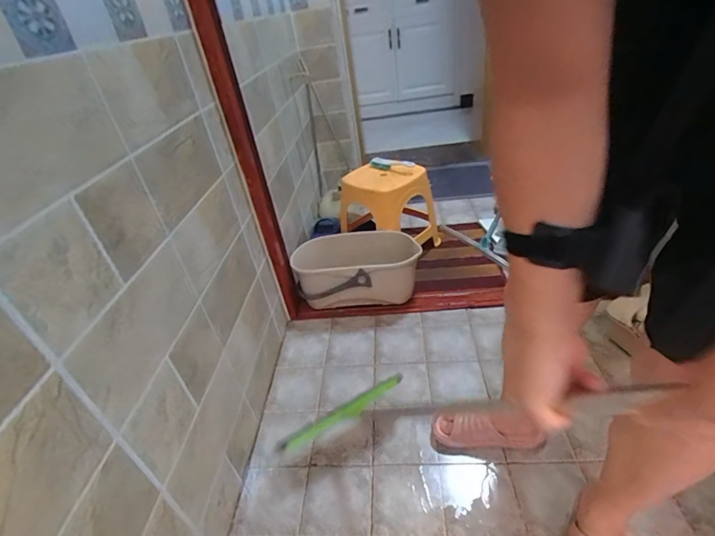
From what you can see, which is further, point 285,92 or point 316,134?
point 316,134

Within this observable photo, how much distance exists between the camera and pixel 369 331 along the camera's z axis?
4.186ft

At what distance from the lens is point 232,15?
42.50 inches

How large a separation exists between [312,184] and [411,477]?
137.1cm

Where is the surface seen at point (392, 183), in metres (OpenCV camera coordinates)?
(0.127, -0.309, 1.434)

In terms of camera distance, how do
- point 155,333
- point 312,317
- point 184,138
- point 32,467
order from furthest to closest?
point 312,317 > point 184,138 > point 155,333 > point 32,467

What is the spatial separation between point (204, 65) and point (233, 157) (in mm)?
210

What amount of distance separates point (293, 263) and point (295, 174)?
54.8cm

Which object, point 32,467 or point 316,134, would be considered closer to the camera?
point 32,467

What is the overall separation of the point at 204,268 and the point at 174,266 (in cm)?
10.3

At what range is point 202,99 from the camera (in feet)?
2.91

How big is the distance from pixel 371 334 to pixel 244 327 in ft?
1.41

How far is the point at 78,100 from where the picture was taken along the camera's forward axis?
52.7 centimetres

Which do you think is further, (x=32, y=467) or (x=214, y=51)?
(x=214, y=51)

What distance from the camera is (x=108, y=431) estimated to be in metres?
0.53

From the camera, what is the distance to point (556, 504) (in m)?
0.80

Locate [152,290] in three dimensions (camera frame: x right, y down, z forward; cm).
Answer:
(-34.5, 3.8, 65.9)

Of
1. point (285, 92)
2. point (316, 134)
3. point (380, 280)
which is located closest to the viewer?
point (380, 280)

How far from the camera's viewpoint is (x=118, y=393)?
1.798ft

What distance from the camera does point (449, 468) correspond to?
873 mm

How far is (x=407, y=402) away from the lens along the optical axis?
40.47 inches

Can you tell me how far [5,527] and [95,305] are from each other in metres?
0.25

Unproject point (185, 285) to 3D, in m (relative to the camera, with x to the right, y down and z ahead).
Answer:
(-0.335, 0.035, 0.765)
